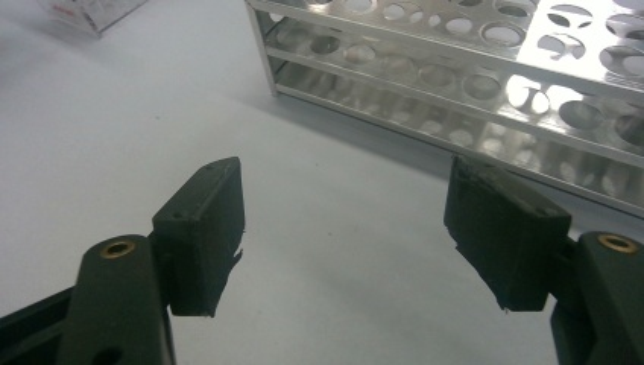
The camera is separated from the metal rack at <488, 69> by 14.6 centimeters.
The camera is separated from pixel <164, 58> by 27.7 centimeters.
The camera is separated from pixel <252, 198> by 19.6 centimeters.
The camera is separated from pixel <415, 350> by 14.6 centimeters.
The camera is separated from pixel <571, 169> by 16.3 centimeters.
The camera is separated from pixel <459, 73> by 15.6 centimeters.
